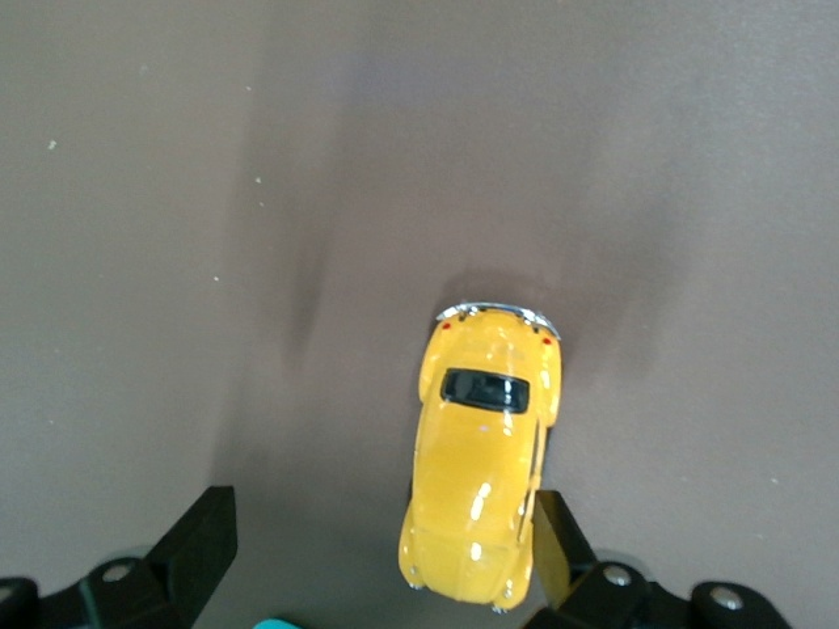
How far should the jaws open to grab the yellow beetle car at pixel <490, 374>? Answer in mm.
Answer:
About 40mm.
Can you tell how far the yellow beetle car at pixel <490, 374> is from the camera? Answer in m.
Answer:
About 0.154m.
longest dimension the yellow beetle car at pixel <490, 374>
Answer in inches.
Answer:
About 4.0in.
